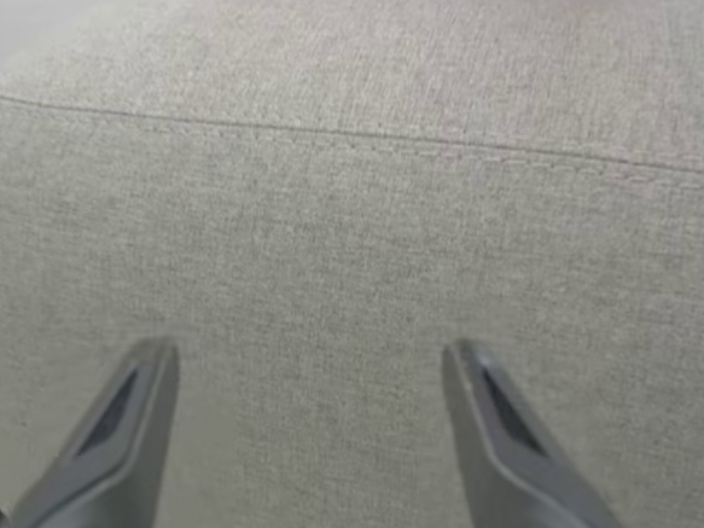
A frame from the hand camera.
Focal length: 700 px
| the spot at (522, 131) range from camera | 0.212 metres |
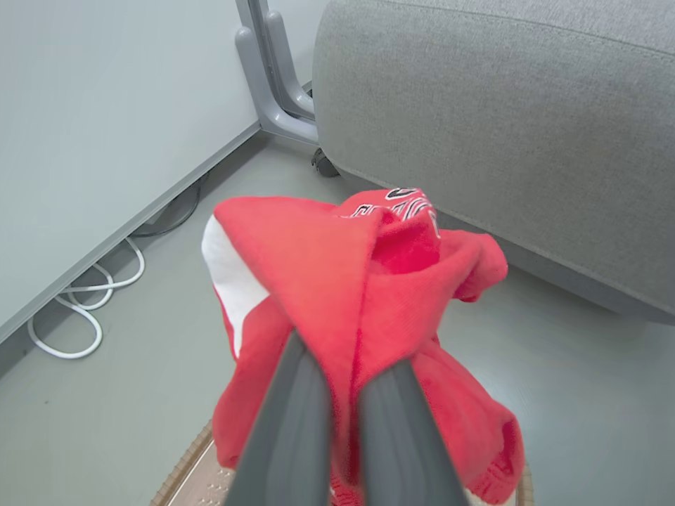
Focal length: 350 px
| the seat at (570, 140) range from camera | 0.278 metres |
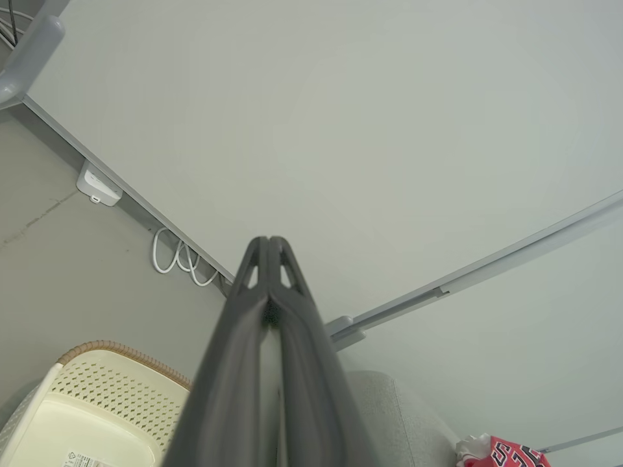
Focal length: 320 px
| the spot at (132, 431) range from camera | 0.486 metres |
